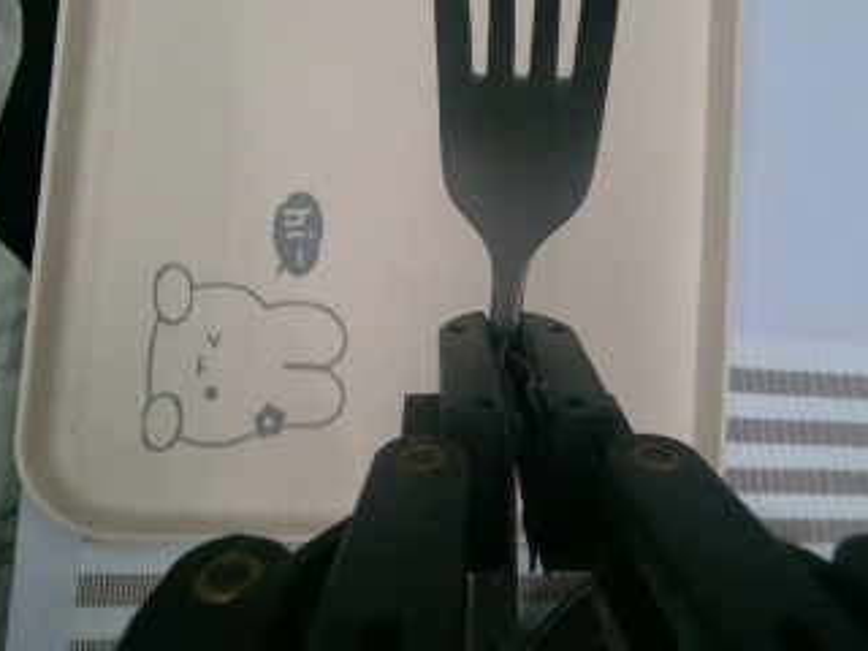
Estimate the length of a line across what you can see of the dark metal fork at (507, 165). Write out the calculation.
Physical size ~ 2.6 cm
Edge pixels: (443, 165), (595, 165)
Size in the image = 595 - 443 = 152 px
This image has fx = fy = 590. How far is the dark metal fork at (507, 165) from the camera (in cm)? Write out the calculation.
Distance from the camera = focal length * physical size / size in the image = 590 * 2.6 / 152 = 10.1 cm
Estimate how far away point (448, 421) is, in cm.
7.8
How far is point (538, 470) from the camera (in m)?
0.08
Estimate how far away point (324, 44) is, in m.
0.23
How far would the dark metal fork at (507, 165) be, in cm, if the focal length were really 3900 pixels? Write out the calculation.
Distance from the camera = focal length * physical size / size in the image = 3900 * 2.6 / 152 = 66.7 cm
